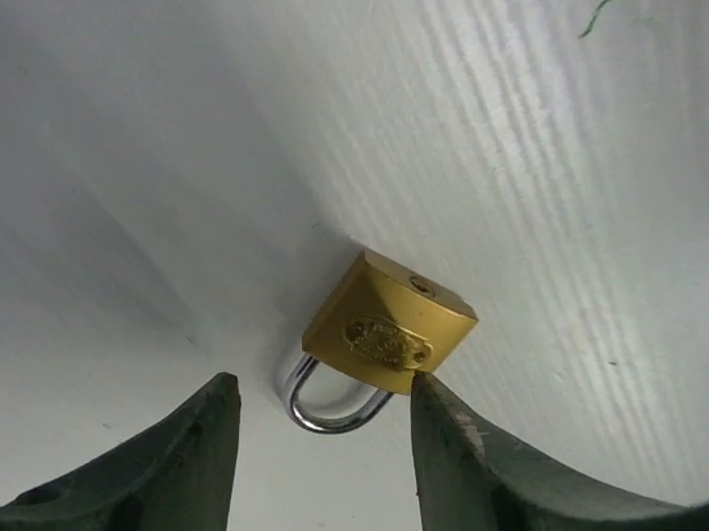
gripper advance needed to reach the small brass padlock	1.3 centimetres
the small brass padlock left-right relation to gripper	right
